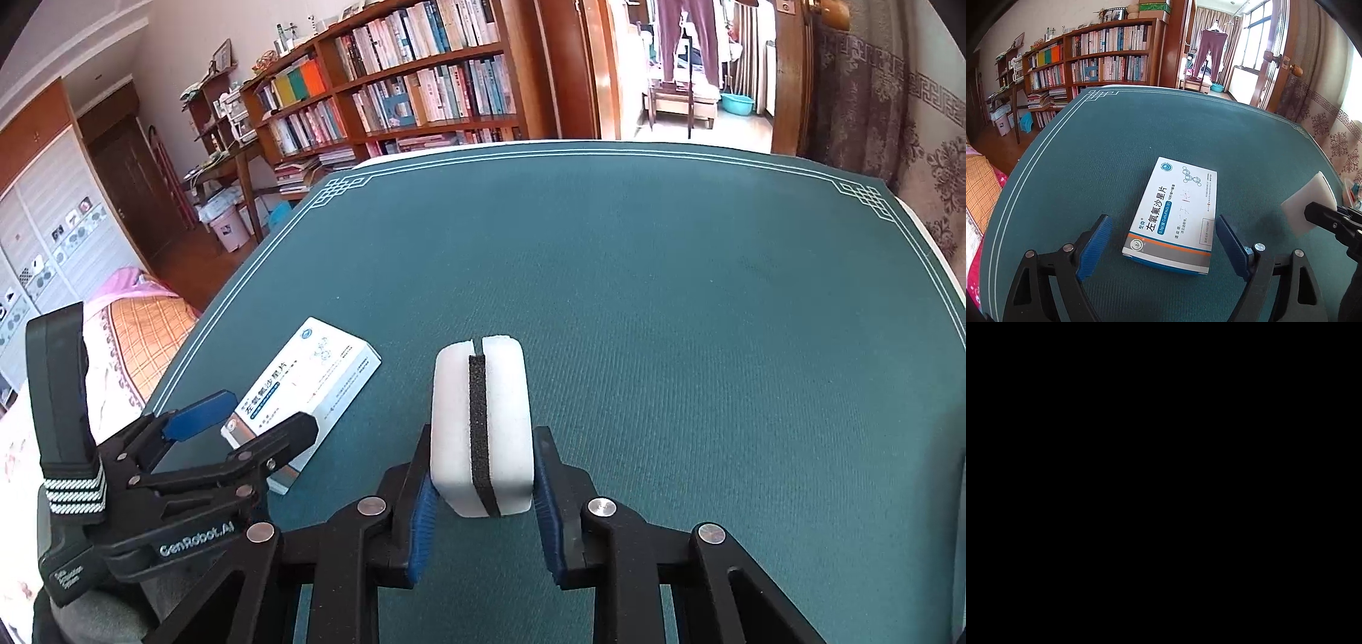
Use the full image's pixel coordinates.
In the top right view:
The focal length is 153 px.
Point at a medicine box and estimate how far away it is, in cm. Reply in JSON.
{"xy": [1176, 213], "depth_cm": 11.9}
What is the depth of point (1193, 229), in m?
0.111
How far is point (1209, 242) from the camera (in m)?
0.106
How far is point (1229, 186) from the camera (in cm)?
17.0
